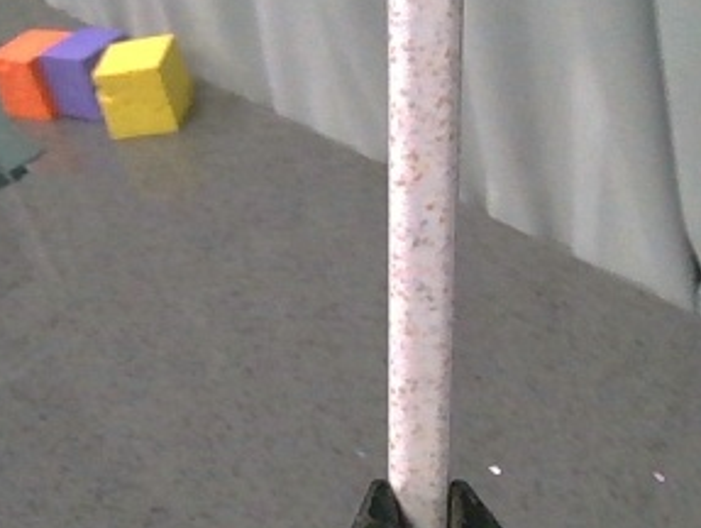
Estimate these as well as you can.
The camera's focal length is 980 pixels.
<question>For this image, determine the depth of the chopsticks at (423, 62). Use a full sentence.</question>
<answer>The photo places the chopsticks at (423, 62) at a depth of 0.083 m.</answer>
<question>For this image, determine the depth of the spot at (663, 375). Use a full sentence.</question>
<answer>The photo places the spot at (663, 375) at a depth of 0.473 m.</answer>
<question>For this image, determine the depth of the spot at (418, 233). Use a full sentence.</question>
<answer>The photo places the spot at (418, 233) at a depth of 0.087 m.</answer>
<question>For this image, determine the depth of the spot at (362, 287). Use a full sentence.</question>
<answer>The photo places the spot at (362, 287) at a depth of 0.578 m.</answer>
<question>For this image, determine the depth of the spot at (304, 243). Use a full sentence.</question>
<answer>The photo places the spot at (304, 243) at a depth of 0.629 m.</answer>
